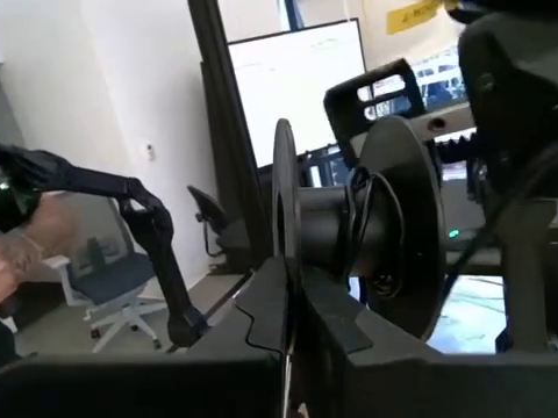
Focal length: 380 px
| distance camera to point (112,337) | 240 cm |
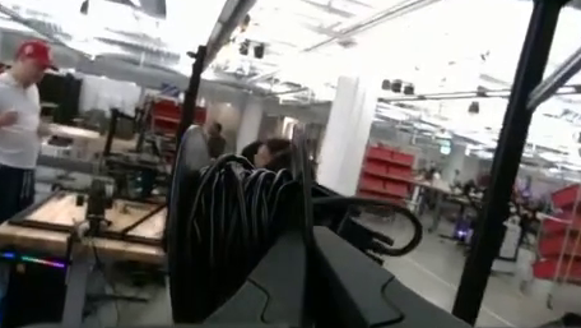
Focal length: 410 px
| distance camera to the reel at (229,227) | 12 cm |
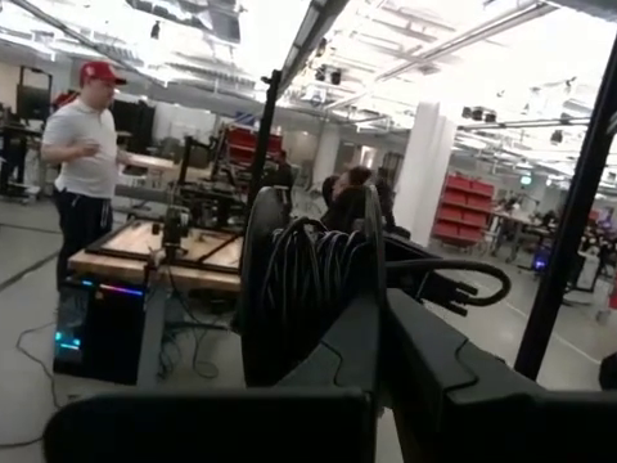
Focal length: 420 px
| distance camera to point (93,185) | 281 cm |
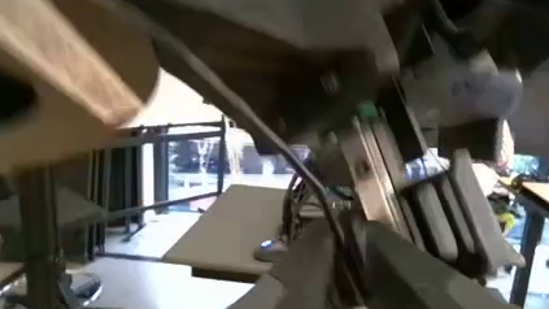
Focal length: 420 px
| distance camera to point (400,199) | 12 cm |
